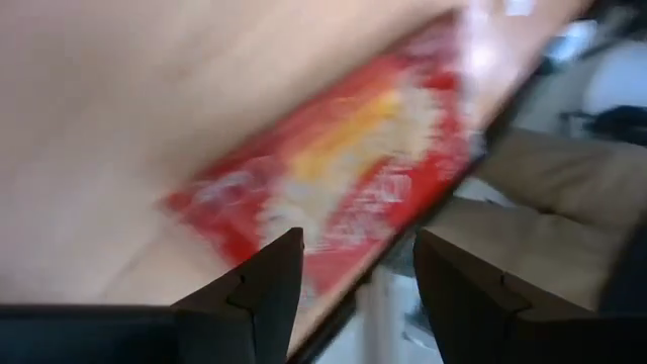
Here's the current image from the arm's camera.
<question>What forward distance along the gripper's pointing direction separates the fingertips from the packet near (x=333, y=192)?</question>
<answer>Around 66 millimeters to go.</answer>
